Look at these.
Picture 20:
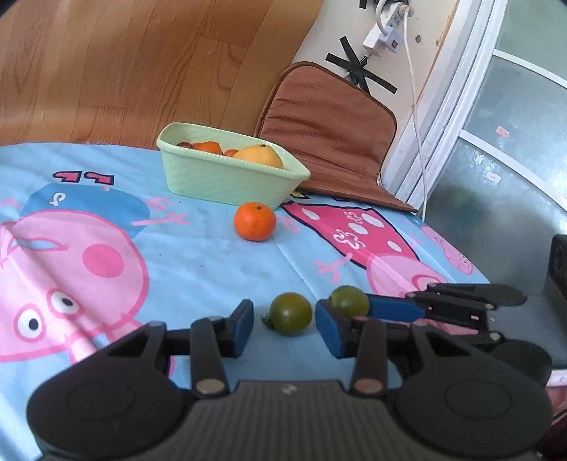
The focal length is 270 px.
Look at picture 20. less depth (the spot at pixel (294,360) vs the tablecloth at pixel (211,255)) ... The spot at pixel (294,360).
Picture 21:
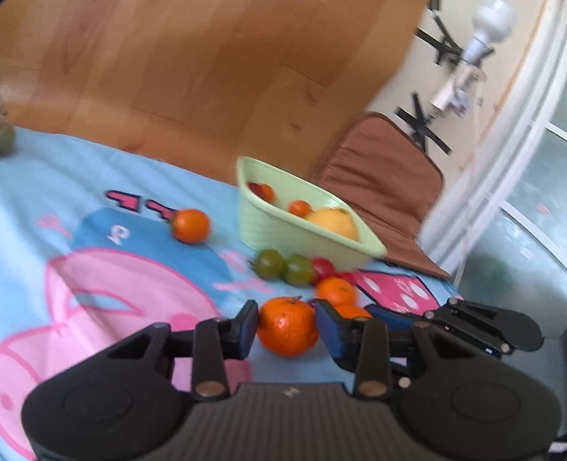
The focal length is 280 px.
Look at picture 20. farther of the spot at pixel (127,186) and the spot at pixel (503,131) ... The spot at pixel (503,131).
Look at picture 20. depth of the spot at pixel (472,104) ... 51.7 cm.
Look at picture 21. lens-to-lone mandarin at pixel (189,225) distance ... 21.8 cm.
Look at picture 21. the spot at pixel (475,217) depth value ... 63.4 cm.
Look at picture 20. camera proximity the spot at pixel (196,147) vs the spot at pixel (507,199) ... The spot at pixel (196,147).
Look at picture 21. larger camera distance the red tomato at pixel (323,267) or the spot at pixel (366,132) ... The spot at pixel (366,132).
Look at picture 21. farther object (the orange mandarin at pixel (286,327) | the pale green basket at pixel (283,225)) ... The pale green basket.
